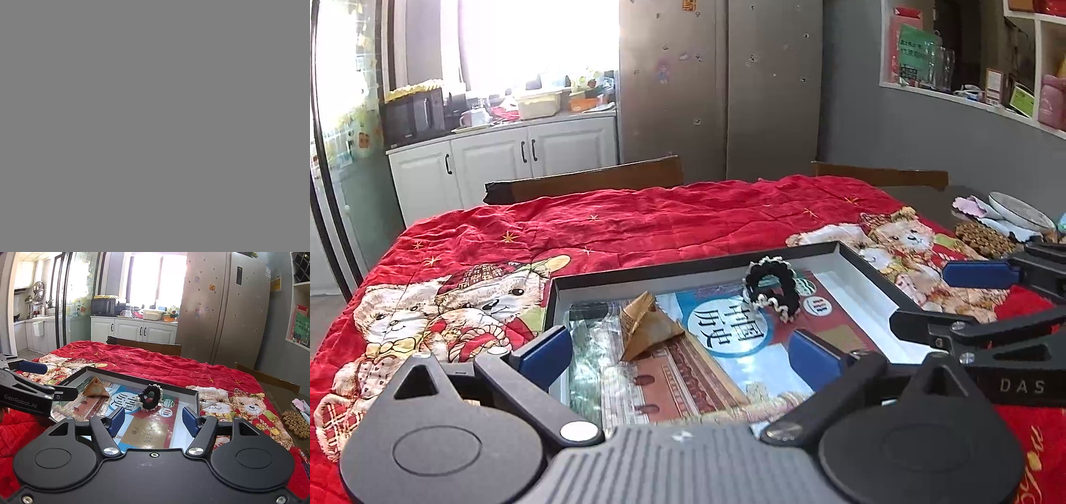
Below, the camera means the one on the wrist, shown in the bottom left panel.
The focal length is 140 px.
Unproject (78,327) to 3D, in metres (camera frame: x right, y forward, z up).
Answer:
(-1.190, 1.952, 0.723)

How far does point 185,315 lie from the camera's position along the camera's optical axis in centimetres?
129.8

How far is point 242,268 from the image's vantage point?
0.93 meters

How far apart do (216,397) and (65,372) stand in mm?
481

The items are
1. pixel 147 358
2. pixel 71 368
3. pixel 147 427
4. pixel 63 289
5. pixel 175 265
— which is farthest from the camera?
pixel 175 265

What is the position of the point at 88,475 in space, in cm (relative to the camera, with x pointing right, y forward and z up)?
(-2.2, 3.6, -3.4)

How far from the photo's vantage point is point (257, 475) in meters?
0.03

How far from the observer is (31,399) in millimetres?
79

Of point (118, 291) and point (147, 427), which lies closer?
point (147, 427)

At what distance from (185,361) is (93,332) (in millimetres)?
1912

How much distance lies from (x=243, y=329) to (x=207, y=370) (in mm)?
1016

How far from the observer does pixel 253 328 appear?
1.14m

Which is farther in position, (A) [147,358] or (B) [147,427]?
(A) [147,358]

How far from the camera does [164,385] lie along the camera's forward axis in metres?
0.36

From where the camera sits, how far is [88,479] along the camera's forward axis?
35mm

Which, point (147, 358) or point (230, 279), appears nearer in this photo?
point (147, 358)

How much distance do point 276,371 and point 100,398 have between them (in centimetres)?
133.5

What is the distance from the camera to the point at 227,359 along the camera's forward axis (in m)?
1.33

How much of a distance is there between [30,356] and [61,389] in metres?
3.31

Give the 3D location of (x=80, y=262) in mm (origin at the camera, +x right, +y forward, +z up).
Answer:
(-1101, 1454, 1667)

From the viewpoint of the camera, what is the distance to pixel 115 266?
1886mm

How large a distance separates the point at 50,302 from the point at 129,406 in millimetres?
3821

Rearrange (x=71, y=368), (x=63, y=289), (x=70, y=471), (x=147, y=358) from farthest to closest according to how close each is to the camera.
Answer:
(x=63, y=289)
(x=147, y=358)
(x=71, y=368)
(x=70, y=471)
